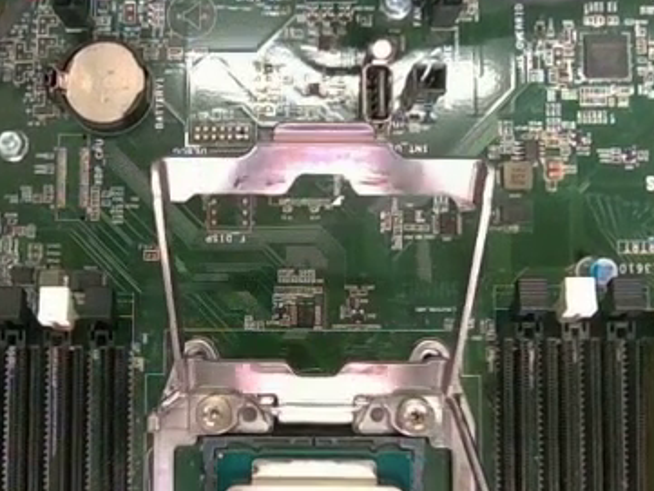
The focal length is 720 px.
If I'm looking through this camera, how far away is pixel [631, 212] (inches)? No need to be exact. around 7 inches
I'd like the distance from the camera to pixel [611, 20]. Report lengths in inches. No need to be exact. around 7 inches
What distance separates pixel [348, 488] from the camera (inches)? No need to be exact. around 6 inches
